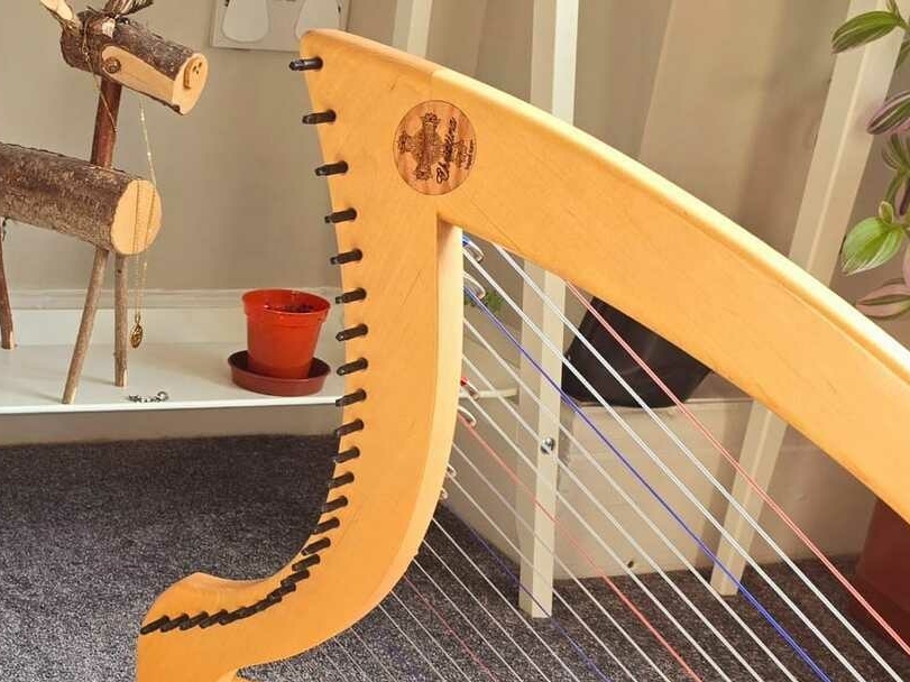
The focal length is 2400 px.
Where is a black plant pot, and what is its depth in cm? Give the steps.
Pixel: (623, 366)
Opposite edges: (567, 350), (704, 380)
Size in pixels = sqrt((704 - 567)^2 + (380 - 350)^2) = 140 px
True size ≈ 9.9 cm
Depth = focal length * true size / size in pixels = 2400 * 9.9 / 140 = 169.7 cm
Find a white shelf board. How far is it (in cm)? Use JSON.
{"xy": [42, 363], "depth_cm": 163.7}
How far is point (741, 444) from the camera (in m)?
1.732
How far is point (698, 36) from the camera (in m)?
1.693
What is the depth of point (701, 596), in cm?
172.3
